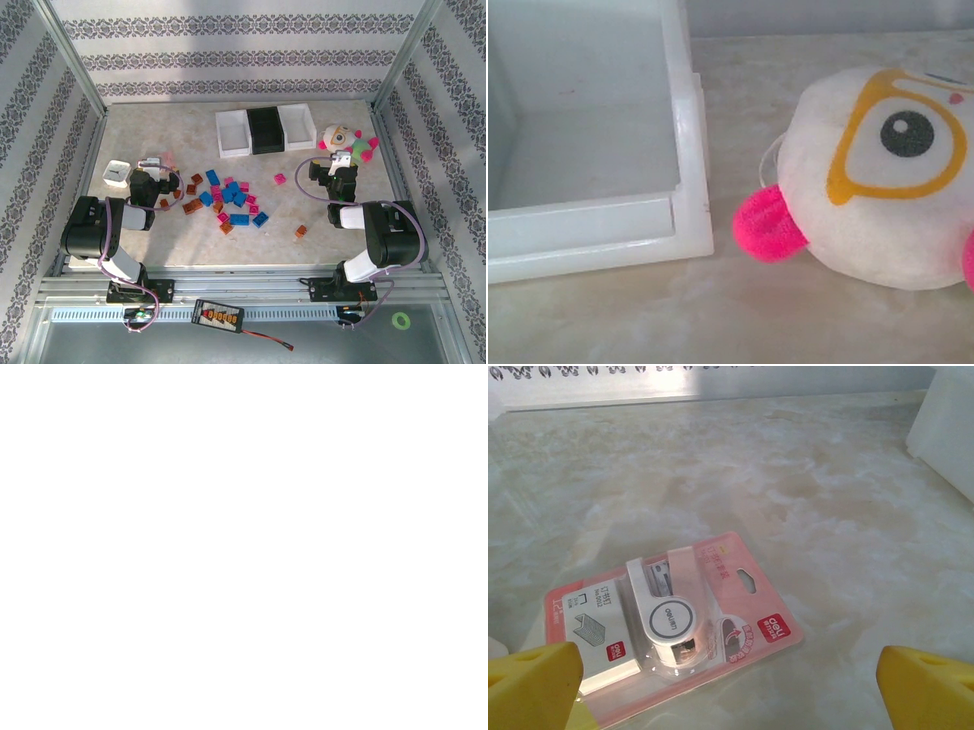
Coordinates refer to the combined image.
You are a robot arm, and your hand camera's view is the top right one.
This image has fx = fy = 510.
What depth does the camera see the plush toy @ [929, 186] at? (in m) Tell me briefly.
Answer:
Seen from the camera, the plush toy @ [929, 186] lies at a depth of 0.181 meters.
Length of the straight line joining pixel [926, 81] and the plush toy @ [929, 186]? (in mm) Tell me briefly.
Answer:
The segment joining pixel [926, 81] and the plush toy @ [929, 186] has a length of 57 millimeters.
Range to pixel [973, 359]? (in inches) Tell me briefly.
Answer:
From where the picture was taken, pixel [973, 359] is about 7.7 inches away.
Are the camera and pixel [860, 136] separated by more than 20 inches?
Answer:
No
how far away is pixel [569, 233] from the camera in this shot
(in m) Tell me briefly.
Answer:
Along the camera's viewing axis, pixel [569, 233] is 0.215 meters out.
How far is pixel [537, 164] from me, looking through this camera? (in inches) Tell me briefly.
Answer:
Pixel [537, 164] sits 12.2 inches from the camera.
